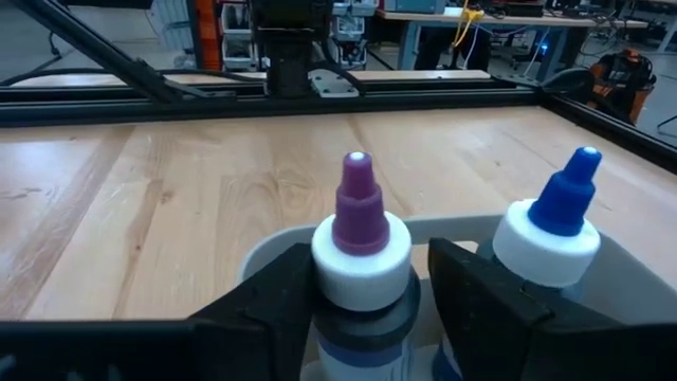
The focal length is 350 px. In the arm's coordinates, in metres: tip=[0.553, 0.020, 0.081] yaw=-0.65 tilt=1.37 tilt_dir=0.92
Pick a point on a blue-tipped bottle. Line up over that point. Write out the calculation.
Blue-tipped bottle: at (551, 230)
Where the gripper would land: (373, 250)
Gap right in the image ≈ 0.052 m
Gap up in the image ≈ -0.003 m
Image right, in the arm's axes = (cos(yaw), sin(yaw)) = (cos(-0.65), sin(-0.65)) = (0.796, -0.605)
Image up, in the arm's axes = (-sin(yaw), cos(yaw)) = (0.605, 0.796)
Move = gap right × image right + gap up × image up = 0.052 × (0.796, -0.605) + (-0.003) × (0.605, 0.796) = (0.040, -0.034) m
Target = tip + move = (0.553, 0.020) + (0.040, -0.034) = (0.593, -0.014) m
Distance to move = √(0.040² + (-0.034)²) = 0.052 m
Lined up to begin with (within 0.02 m)? 0.052 ≥ 0.02, so no
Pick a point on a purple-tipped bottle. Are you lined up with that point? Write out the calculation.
Purple-tipped bottle: at (360, 246)
Where the gripper would land: (373, 250)
Gap right in the image ≈ -0.005 m
Gap up in the image ≈ -0.016 m
Image right, in the arm's axes = (cos(yaw), sin(yaw)) = (cos(-0.65), sin(-0.65)) = (0.796, -0.605)
Image up, in the arm's axes = (-sin(yaw), cos(yaw)) = (0.605, 0.796)
Move = gap right × image right + gap up × image up = -0.005 × (0.796, -0.605) + (-0.016) × (0.605, 0.796) = (-0.014, -0.010) m
Target = tip + move = (0.553, 0.020) + (-0.014, -0.010) = (0.539, 0.010) m
Distance to move = √((-0.014)² + (-0.010)²) = 0.017 m
Lined up (within 0.02 m)? 0.017 < 0.02, so yes
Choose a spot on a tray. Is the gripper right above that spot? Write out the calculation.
Tray: at (269, 249)
Where the gripper would land: (373, 250)
Gap right in the image ≈ -0.035 m
Gap up in the image ≈ 0.008 m
Image right, in the arm's axes = (cos(yaw), sin(yaw)) = (cos(-0.65), sin(-0.65)) = (0.796, -0.605)
Image up, in the arm's axes = (-sin(yaw), cos(yaw)) = (0.605, 0.796)
Move = gap right × image right + gap up × image up = -0.035 × (0.796, -0.605) + 0.008 × (0.605, 0.796) = (-0.023, 0.028) m
Target = tip + move = (0.553, 0.020) + (-0.023, 0.028) = (0.530, 0.048) m
Distance to move = √((-0.023)² + 0.028²) = 0.036 m
Lined up (within 0.02 m)? 0.036 ≥ 0.02, so no
